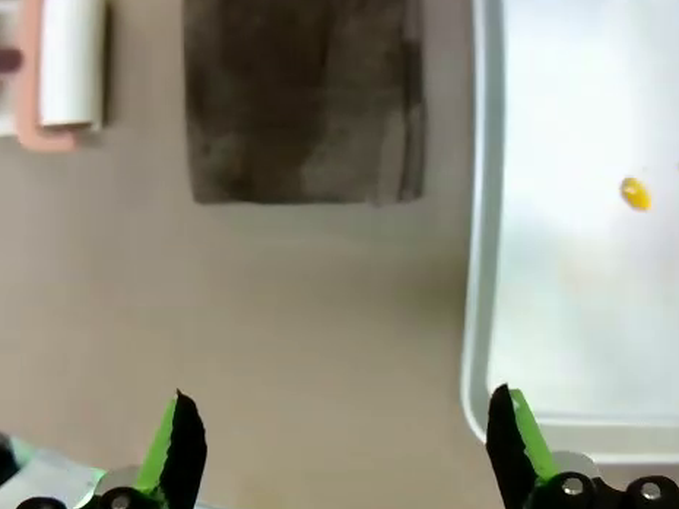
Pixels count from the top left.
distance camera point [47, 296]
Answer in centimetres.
approx. 44.0 centimetres

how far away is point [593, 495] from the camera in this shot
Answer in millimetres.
approx. 85 millimetres

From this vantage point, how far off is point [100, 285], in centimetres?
approx. 41.9 centimetres

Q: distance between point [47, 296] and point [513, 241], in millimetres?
approx. 398 millimetres

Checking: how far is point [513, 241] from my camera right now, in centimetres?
approx. 31.9 centimetres

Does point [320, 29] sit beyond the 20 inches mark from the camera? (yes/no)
no

